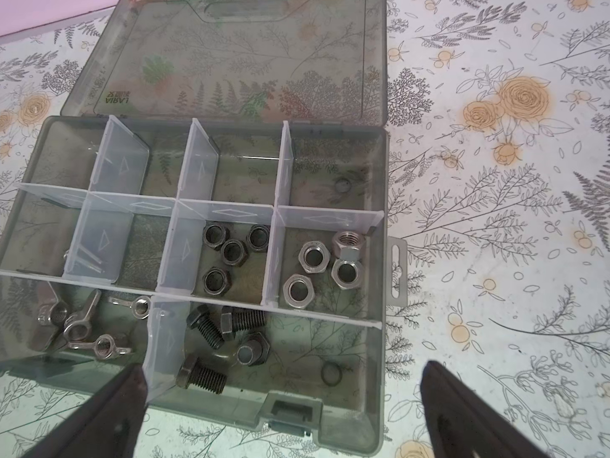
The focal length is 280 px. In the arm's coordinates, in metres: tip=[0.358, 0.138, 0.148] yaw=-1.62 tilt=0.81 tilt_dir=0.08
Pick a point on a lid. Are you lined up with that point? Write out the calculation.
Lid: pixel (267, 46)
Where the gripper would land if lowered straight down: (308, 352)
Error right in the picture ≈ -0.038 m
Error up in the picture ≈ 0.283 m
Picture right, in the arm's axes = (cos(yaw), sin(yaw)) = (cos(-1.62), sin(-1.62)) = (-0.049, -0.999)
Picture up, in the arm's axes = (-sin(yaw), cos(yaw)) = (0.999, -0.049)
Move = error right * picture right + error up * picture up = -0.038 * (-0.049, -0.999) + 0.283 * (0.999, -0.049) = (0.285, 0.024) m
New position = tip + move = (0.358, 0.138) + (0.285, 0.024) = (0.643, 0.162) m
Distance to move = sqrt(0.285^2 + 0.024^2) = 0.286 m
Lined up (within 0.02 m)? 0.286 >= 0.02, so no
